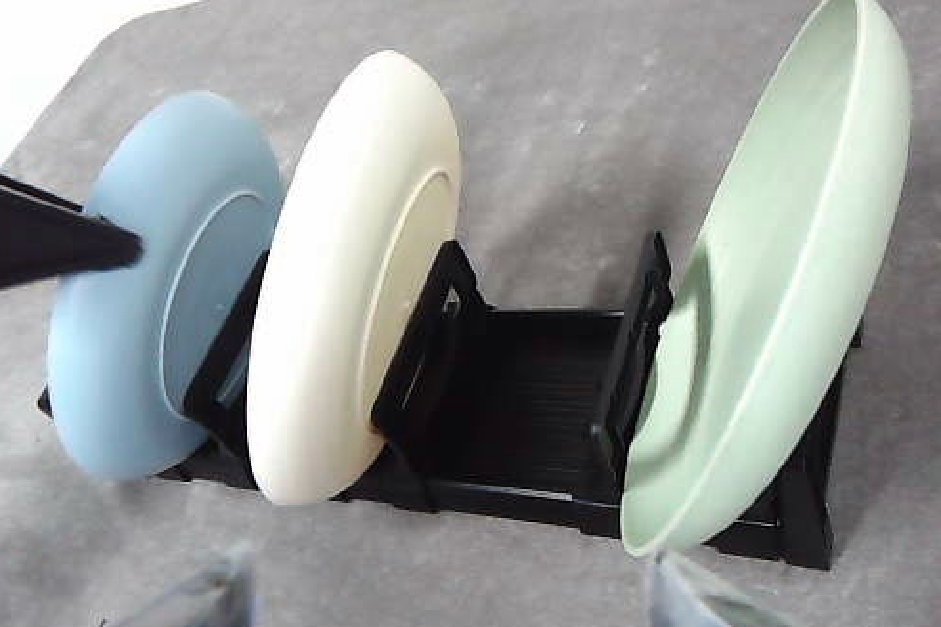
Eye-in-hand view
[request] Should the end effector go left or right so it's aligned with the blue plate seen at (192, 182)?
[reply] left
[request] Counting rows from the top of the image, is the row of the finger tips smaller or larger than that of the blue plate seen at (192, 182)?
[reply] larger
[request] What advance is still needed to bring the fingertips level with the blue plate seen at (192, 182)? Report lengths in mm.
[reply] 280
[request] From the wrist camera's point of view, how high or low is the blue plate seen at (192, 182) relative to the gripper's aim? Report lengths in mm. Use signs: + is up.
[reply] +27
